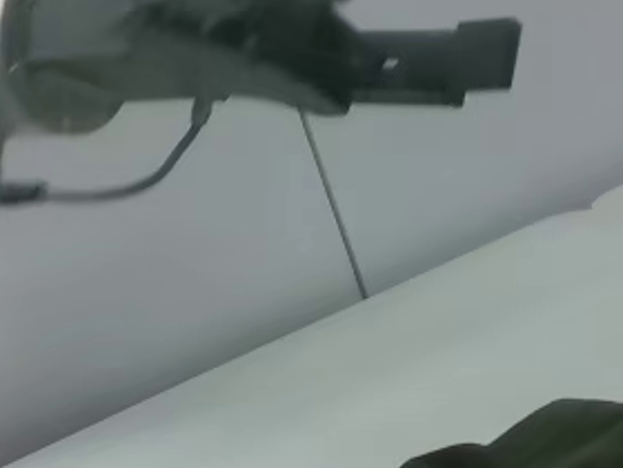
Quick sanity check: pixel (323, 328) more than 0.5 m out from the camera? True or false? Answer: True
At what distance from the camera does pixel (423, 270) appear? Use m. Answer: Approximately 0.947 m
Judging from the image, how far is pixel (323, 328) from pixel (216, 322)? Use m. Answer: Approximately 0.077 m
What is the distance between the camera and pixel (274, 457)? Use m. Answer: Approximately 0.713 m
